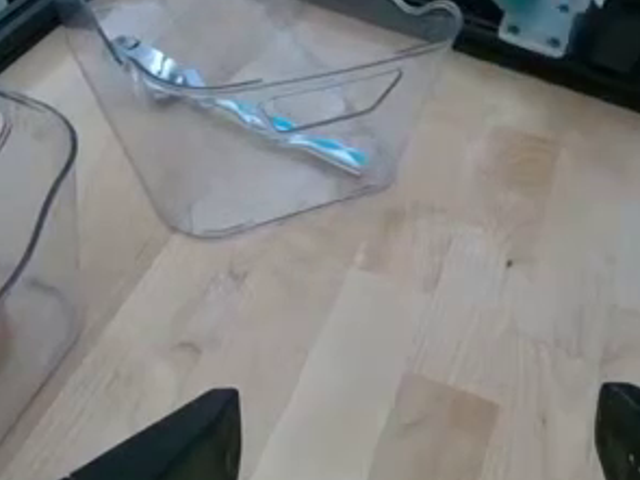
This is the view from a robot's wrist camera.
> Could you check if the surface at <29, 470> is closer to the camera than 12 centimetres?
No
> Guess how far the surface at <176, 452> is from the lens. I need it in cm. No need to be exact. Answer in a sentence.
The surface at <176, 452> has a depth from the camera of 8 centimetres.
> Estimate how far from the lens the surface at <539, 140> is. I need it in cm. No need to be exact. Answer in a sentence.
From the viewpoint of this photo, the surface at <539, 140> is 47 centimetres away.
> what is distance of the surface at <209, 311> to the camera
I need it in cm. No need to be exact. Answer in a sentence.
The range from the camera to the surface at <209, 311> is 35 centimetres.
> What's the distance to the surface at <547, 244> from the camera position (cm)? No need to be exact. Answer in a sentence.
By my estimate, the surface at <547, 244> is 41 centimetres from the camera.
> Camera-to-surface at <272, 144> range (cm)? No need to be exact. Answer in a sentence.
Measured from the camera, the surface at <272, 144> is 36 centimetres away.
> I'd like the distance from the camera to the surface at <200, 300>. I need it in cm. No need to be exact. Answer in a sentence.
The distance between the lens and the surface at <200, 300> is 35 centimetres.
